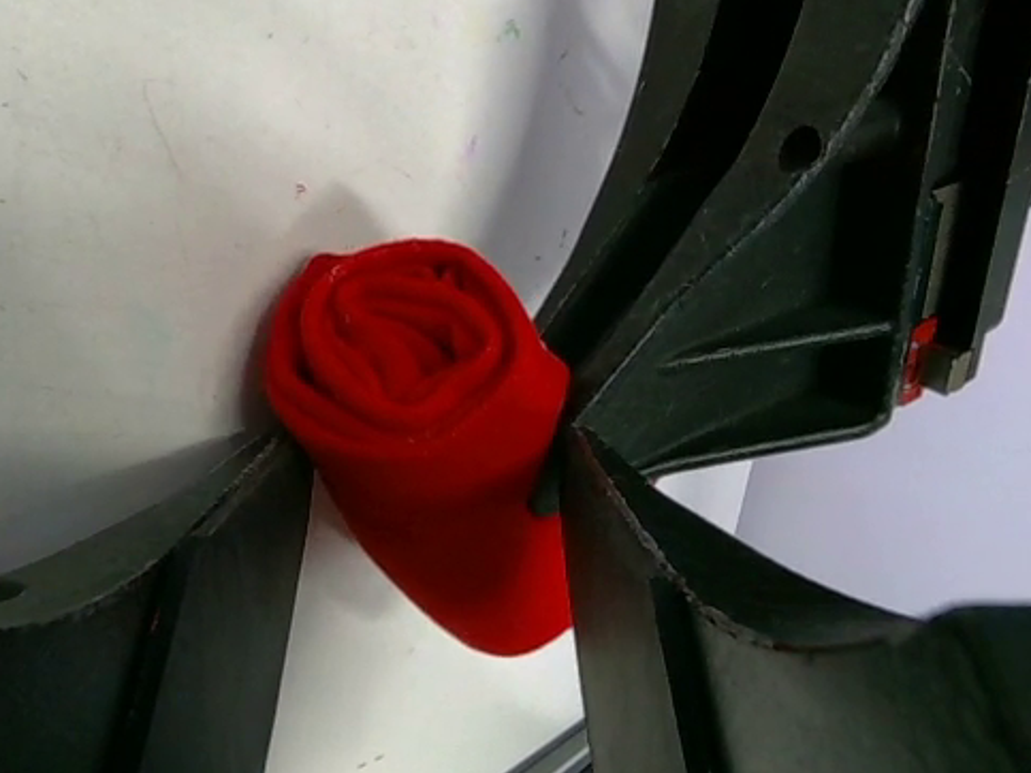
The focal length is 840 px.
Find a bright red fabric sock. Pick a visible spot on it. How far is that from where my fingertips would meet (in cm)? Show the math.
Where the fingertips would meet: at (431, 438), depth: about 14.9 cm
Bright red fabric sock: at (413, 374), depth: about 13.6 cm
Forward = object depth - fingertip depth = 13.6 - 14.9 = -1.3 cm
Right of the fingertips: about -0.2 cm
Down from the fingertips: about -1.2 cm
Total distance = sqrt(forward^2 + right^2 + down^2) = sqrt((-1.3)^2 + (-0.2)^2 + (-1.2)^2) = 1.8 cm
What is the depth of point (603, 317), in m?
0.169
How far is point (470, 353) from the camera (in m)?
0.138
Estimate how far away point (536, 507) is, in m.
0.152
